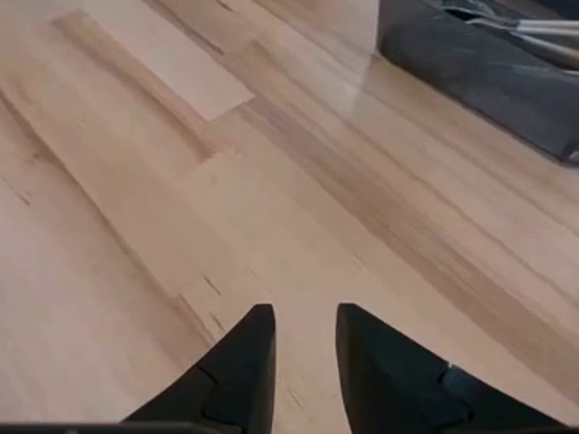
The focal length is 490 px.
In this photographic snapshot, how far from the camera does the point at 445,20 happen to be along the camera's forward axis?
31.5 centimetres

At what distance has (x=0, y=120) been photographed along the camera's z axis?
1.067 ft

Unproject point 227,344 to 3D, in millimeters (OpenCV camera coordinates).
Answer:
(-11, 22, 83)

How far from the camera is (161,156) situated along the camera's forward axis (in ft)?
1.024

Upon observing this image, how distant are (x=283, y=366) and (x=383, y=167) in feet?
0.472

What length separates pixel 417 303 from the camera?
0.260 m

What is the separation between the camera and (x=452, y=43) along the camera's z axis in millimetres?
322

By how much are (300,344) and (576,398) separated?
0.133 m

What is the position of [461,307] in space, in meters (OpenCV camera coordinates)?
(0.090, 0.048, 0.260)

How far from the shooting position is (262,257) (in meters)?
0.272

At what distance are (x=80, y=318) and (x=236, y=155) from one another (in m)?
0.136

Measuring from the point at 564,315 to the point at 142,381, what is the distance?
0.218m

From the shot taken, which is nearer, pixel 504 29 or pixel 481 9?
pixel 504 29

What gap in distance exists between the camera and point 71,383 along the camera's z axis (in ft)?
0.745

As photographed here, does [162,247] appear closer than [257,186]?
Yes

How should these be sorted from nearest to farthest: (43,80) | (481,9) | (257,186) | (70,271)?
(70,271)
(257,186)
(43,80)
(481,9)

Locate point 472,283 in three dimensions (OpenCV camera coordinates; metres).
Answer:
(0.098, 0.036, 0.268)

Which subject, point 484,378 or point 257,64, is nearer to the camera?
point 484,378

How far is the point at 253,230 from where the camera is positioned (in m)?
0.282

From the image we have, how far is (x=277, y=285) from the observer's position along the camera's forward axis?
0.862 ft

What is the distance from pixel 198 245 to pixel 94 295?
62 millimetres

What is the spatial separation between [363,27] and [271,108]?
0.118 meters

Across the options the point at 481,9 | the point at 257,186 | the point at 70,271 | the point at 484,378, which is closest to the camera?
the point at 484,378
